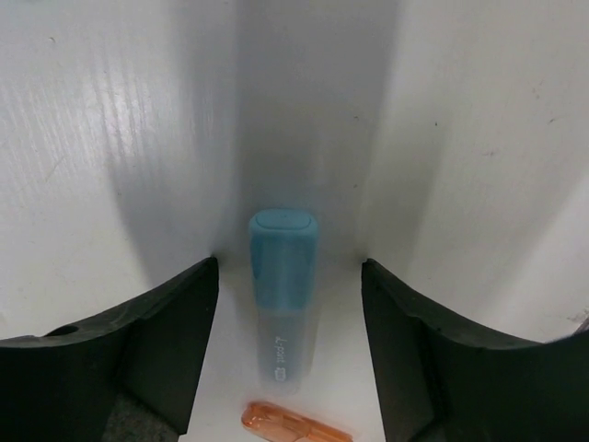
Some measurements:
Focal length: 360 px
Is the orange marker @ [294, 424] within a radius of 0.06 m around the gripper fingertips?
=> No
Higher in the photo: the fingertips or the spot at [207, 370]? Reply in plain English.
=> In the photo, the fingertips appear higher than the spot at [207, 370].
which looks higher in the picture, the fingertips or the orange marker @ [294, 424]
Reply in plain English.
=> The fingertips are higher in the picture.
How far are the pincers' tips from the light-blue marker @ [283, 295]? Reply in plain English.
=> The Euclidean distance from the gripper fingertips to the light-blue marker @ [283, 295] is 1.5 cm.
